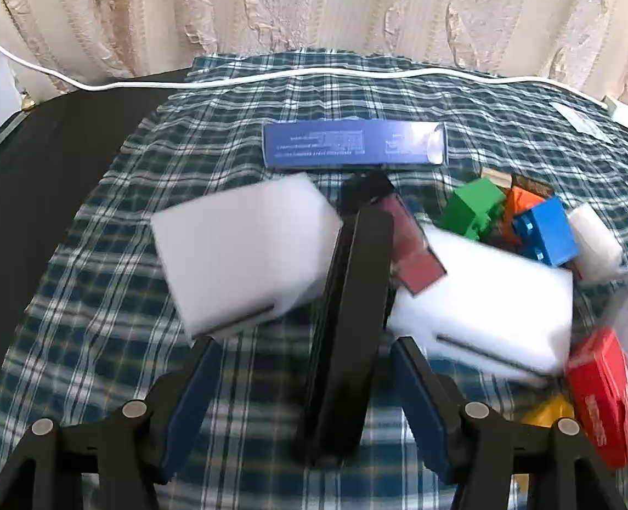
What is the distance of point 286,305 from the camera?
14.7cm

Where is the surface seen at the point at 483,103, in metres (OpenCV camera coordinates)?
(0.186, -0.164, 0.308)

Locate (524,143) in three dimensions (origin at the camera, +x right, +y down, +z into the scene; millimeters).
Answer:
(200, -105, 262)

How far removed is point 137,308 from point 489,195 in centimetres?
19.9

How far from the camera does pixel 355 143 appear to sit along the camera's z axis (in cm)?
17.2

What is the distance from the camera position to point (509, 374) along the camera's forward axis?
0.13 metres

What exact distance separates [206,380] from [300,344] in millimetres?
57

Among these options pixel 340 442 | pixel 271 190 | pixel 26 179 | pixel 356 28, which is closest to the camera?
pixel 340 442

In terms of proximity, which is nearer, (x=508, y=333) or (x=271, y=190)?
(x=508, y=333)

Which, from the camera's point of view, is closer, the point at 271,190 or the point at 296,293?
the point at 296,293

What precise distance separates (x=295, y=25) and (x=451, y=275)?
14.69 inches

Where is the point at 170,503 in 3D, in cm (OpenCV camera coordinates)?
(-5.6, 9.9, 9.8)

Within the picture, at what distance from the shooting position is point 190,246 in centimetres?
13.8

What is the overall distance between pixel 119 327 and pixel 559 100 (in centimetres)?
56.2

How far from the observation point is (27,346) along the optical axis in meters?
0.14

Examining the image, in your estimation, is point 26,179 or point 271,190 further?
point 26,179

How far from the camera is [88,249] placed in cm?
17.8

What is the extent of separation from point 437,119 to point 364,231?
21.3 centimetres

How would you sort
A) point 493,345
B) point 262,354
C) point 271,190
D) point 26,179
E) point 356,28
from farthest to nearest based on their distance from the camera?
1. point 356,28
2. point 26,179
3. point 271,190
4. point 262,354
5. point 493,345

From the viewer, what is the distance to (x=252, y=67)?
0.36 metres

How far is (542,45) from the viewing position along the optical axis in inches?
12.52

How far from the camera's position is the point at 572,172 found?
0.24 m

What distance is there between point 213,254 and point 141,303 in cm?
5.7
